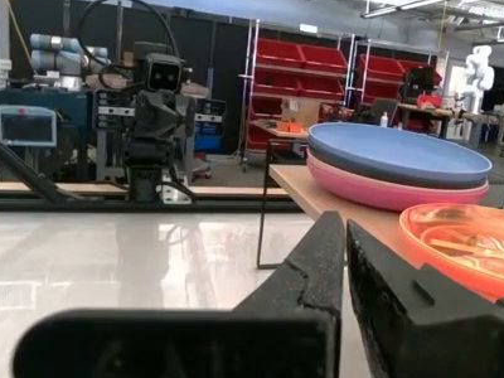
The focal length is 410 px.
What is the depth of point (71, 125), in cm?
247.4
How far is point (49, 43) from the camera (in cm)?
237.7
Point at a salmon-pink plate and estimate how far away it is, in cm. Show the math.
Pixel: (384, 195)
Opposite edges: (312, 176), (473, 202)
Size in the image = sqrt((473 - 312)^2 + (202 - 176)^2) = 163 px
Real size: about 15.3 cm
Distance = focal length * real size / size in the image = 410 * 15.3 / 163 = 38.5 cm
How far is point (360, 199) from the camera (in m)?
0.378
